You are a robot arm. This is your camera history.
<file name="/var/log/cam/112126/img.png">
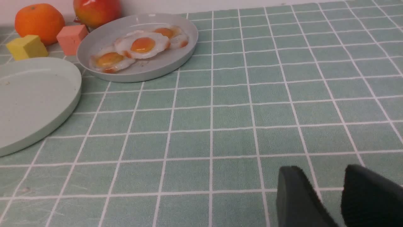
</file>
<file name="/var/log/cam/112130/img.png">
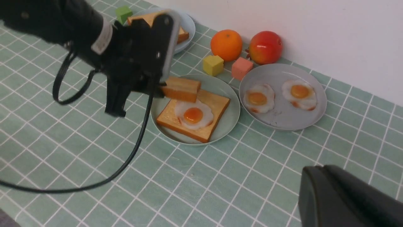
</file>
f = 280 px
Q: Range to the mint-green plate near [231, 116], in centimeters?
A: 59.4 centimeters.
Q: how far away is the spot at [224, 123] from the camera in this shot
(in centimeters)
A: 58.7 centimeters.
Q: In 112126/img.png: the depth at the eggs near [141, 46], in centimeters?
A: 42.9 centimeters.
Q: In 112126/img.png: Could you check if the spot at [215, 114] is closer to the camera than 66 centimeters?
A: Yes.
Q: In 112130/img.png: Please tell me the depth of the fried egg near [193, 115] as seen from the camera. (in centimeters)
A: 57.1 centimeters.
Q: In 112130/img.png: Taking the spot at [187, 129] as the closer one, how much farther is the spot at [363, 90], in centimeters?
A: 9.0 centimeters.
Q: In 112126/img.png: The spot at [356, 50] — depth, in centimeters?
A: 40.1 centimeters.
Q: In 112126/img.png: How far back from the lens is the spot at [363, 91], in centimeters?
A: 33.7 centimeters.
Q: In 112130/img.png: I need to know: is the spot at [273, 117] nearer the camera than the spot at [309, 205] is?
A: No.
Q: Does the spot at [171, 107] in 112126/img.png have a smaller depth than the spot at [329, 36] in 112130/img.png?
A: Yes.
